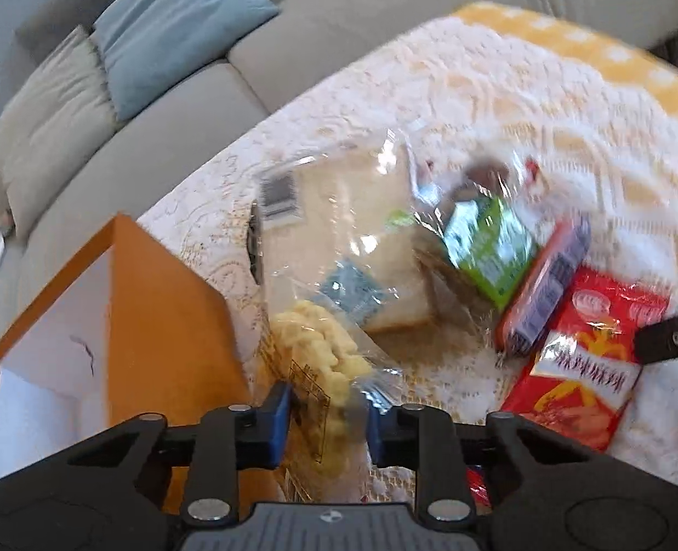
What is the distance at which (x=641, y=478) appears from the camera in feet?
0.182

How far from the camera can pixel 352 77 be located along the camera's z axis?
455 millimetres

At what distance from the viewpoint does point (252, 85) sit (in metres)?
0.632

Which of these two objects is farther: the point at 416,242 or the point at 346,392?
the point at 416,242

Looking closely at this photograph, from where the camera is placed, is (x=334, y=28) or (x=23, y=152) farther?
(x=23, y=152)

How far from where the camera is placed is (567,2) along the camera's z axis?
51.8cm

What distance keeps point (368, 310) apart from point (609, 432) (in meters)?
0.143

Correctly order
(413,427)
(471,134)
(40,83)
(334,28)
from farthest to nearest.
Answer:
(40,83) → (334,28) → (471,134) → (413,427)

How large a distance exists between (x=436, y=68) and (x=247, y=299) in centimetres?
30.5

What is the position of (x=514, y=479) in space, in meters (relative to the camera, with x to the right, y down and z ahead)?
(0.035, 0.040, 0.068)

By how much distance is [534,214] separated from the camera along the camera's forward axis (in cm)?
24.0

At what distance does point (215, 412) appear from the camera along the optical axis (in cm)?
9.5

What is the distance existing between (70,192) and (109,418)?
0.856 m

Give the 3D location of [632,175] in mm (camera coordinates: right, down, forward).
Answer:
(199, -70, 220)

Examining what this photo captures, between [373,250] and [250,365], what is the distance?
4.75 inches

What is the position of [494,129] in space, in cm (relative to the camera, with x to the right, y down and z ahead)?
(12.5, -11.8, 29.9)

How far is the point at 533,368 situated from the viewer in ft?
0.604

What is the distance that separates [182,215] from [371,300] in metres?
0.308

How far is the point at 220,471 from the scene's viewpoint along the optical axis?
0.070 m

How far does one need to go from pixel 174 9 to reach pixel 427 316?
950 mm

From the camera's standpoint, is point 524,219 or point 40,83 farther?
point 40,83

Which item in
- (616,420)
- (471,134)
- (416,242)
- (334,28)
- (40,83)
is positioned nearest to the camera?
(616,420)

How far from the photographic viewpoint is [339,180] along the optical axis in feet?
0.824
